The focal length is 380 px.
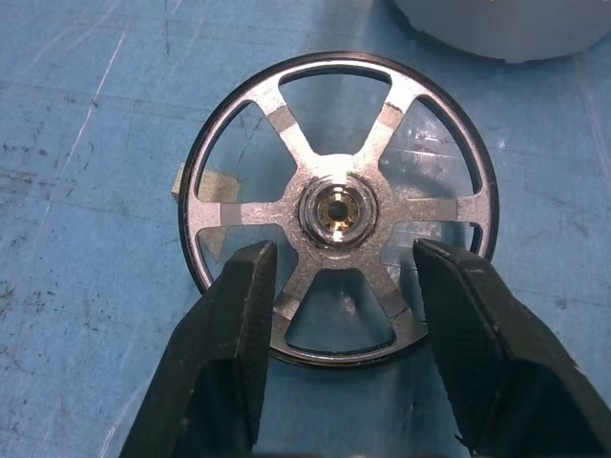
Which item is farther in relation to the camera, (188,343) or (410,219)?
(410,219)

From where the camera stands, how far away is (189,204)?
0.360ft

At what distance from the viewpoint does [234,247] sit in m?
0.13

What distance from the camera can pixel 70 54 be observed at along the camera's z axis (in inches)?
6.35

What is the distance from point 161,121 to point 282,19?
0.212 feet

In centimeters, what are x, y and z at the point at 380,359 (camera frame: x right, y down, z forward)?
(2.1, 3.6, 10.5)

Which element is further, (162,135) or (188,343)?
(162,135)

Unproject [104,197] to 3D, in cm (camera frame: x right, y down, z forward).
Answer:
(-7.4, -1.3, 13.8)

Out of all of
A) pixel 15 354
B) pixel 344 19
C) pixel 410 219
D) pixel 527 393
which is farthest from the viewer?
pixel 344 19

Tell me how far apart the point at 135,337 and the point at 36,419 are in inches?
1.54

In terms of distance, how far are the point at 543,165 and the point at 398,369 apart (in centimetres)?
8.3

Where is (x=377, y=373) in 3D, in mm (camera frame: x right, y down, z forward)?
(21, 42, 110)

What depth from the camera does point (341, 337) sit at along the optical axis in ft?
0.37

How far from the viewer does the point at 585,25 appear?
11.7 cm

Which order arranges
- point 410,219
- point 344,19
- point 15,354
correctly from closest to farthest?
point 410,219
point 15,354
point 344,19

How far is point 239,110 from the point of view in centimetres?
10.8

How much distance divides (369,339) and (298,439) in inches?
1.42

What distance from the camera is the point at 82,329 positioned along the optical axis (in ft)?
0.41

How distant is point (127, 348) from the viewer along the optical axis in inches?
4.79

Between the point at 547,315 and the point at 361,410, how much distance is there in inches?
2.46

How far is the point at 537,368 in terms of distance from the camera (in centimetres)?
6.1

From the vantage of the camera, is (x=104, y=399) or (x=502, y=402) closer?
(x=502, y=402)

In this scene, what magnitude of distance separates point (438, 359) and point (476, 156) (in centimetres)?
5.4
